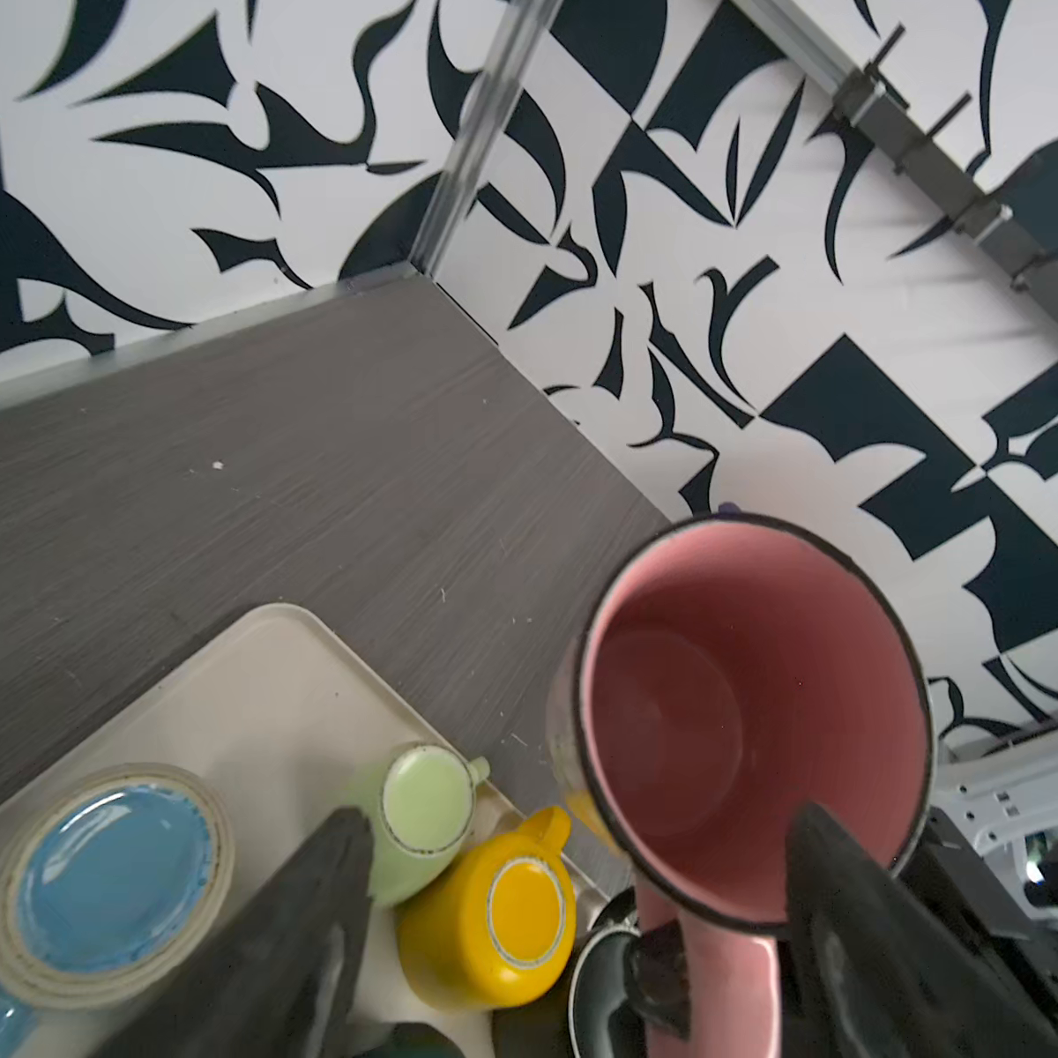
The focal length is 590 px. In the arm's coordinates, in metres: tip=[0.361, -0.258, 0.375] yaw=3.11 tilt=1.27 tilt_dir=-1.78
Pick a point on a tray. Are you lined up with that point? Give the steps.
Tray: at (271, 661)
Going straight down, the gripper lands at: (239, 1030)
Offset right in the picture ≈ -0.047 m, ignoring height (the point only appears right of the landing spot because of the viewpoint)
Offset up in the picture ≈ 0.192 m
Picture right, in the arm's axes = (cos(yaw), sin(yaw)) = (cos(3.11), sin(3.11)) = (-1.000, 0.032)
Picture up, in the arm's axes = (-sin(yaw), cos(yaw)) = (-0.032, -1.000)
Move = offset right × picture right + offset up × picture up = -0.047 × (-1.000, 0.032) + 0.192 × (-0.032, -1.000) = (0.041, -0.194) m
Target = tip + move = (0.361, -0.258) + (0.041, -0.194) = (0.402, -0.452) m
Length of the move = √(0.041² + (-0.194)²) = 0.198 m
Lined up (within 0.02 m)? 0.198 ≥ 0.02, so no
